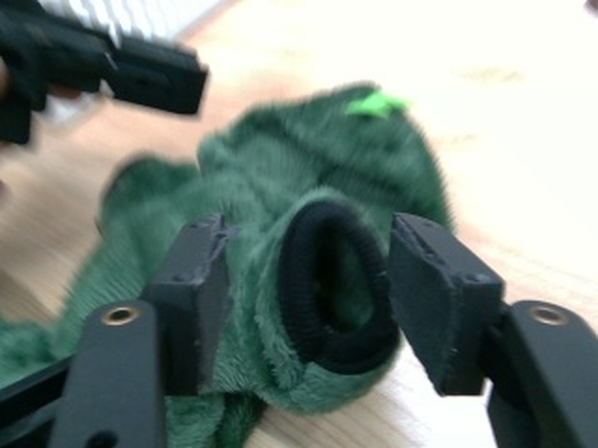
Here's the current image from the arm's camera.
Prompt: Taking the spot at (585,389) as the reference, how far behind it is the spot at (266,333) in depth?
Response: About 2.5 inches.

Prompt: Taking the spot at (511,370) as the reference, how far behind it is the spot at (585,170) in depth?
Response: About 5.3 inches.

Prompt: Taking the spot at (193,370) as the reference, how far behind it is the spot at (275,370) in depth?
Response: About 1.9 inches.

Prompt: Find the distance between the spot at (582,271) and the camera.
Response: About 6.6 inches.

